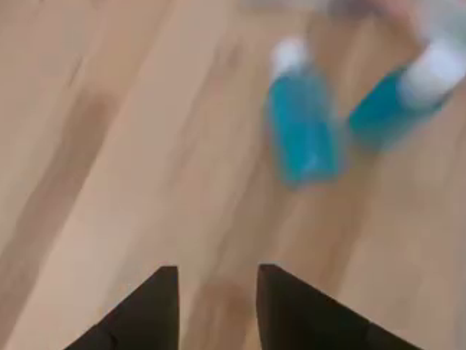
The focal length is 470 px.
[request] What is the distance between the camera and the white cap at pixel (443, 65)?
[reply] 22.6 centimeters.
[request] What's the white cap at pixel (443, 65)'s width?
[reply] 2.2 centimeters.
